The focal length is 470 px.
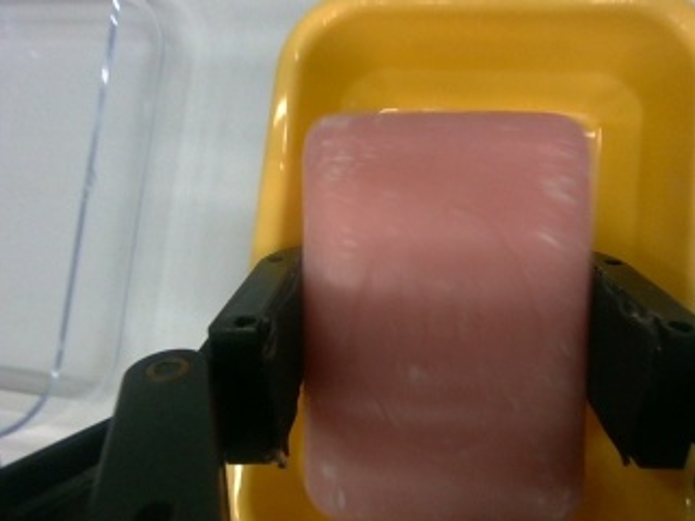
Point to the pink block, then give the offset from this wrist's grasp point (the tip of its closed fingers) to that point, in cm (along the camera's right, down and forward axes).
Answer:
(448, 326), offset (-0.4, 0.4, -4.0)

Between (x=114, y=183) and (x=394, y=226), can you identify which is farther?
(x=114, y=183)

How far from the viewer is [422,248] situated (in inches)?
2.81

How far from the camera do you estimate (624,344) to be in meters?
0.07

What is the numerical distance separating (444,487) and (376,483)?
0.42 inches

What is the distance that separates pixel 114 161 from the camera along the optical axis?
157 millimetres

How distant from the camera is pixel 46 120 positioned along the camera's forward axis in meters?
0.17

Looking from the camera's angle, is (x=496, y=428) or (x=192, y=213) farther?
(x=192, y=213)

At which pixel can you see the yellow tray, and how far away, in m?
(680, 140), 0.088 m

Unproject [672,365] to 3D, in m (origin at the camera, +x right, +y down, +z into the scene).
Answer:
(0.044, 0.014, 0.060)

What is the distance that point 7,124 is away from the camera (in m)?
0.17

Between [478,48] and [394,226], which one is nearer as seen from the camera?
[394,226]

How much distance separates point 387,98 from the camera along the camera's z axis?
0.12m

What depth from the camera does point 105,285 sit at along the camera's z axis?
15.4 centimetres

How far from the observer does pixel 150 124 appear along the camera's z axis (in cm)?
15.6

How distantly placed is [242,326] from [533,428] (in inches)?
1.83

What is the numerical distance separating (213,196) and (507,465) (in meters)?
0.11

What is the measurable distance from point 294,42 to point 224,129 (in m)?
0.05

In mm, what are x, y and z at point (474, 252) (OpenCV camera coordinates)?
(19, -1, 70)
